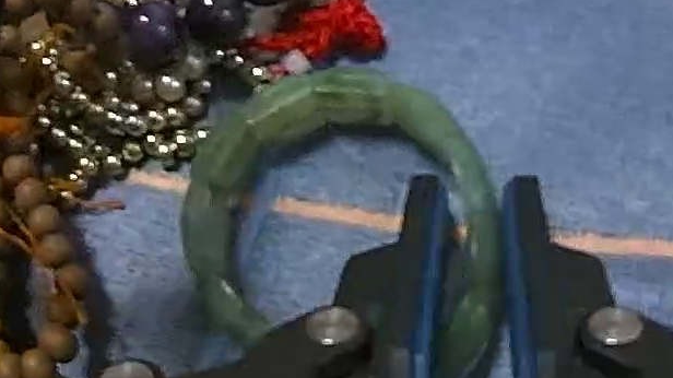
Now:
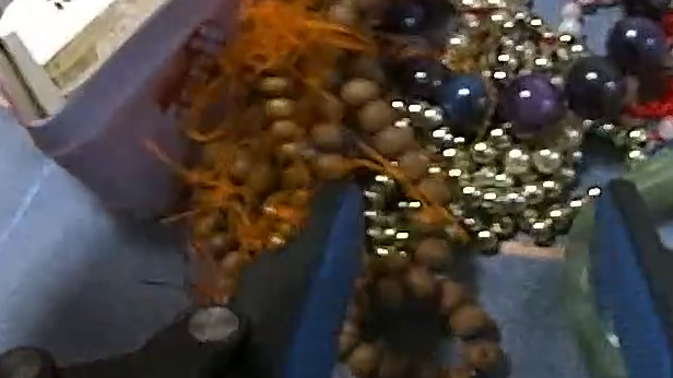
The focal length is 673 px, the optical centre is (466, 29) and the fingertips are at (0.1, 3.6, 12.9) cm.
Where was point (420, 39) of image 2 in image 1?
out of view
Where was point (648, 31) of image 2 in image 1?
out of view
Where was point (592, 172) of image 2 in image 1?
[219, 103]
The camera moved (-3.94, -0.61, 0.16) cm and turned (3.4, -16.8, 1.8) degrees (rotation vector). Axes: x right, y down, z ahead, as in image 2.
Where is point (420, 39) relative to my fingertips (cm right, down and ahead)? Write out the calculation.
Same point in image 1: out of view, so can't triangulate
Depth by eye ≈ 16.9 cm
Right of the camera = (x - centre x) × depth / focal length = (420 - 466) × 16.9 / 673 = -1.2 cm
Down from the camera = (y - centre y) × depth / focal length = (39 - 29) × 16.9 / 673 = 0.3 cm
Offset = (right, down, depth) - fingertips = (-1.2, 0.3, 16.9) - (0.1, 3.6, 12.9) = (-1.3, -3.3, 4.0) cm
Between the fingers? no
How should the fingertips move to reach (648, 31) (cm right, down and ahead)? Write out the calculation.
Same point in image 1: out of view, so can't triangulate
Depth by eye ≈ 14.6 cm
Right of the camera = (x - centre x) × depth / focal length = (648 - 466) × 14.6 / 673 = 3.9 cm
Down from the camera = (y - centre y) × depth / focal length = (31 - 29) × 14.6 / 673 = 0.0 cm
Offset = (right, down, depth) - fingertips = (3.9, 0.0, 14.6) - (0.1, 3.6, 12.9) = (3.8, -3.6, 1.7) cm
Between the fingers? no
